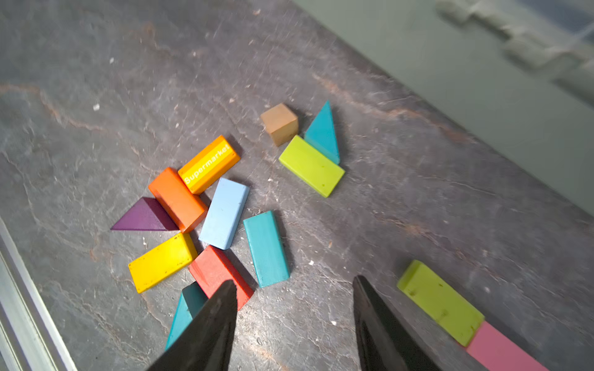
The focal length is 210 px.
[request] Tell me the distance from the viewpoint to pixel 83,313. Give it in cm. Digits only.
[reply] 21.1
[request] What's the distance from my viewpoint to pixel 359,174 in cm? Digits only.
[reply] 21.4
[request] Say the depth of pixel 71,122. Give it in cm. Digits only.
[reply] 25.1
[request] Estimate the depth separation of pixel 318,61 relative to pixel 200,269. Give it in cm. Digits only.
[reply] 4.4
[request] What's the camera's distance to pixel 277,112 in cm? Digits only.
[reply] 21.0
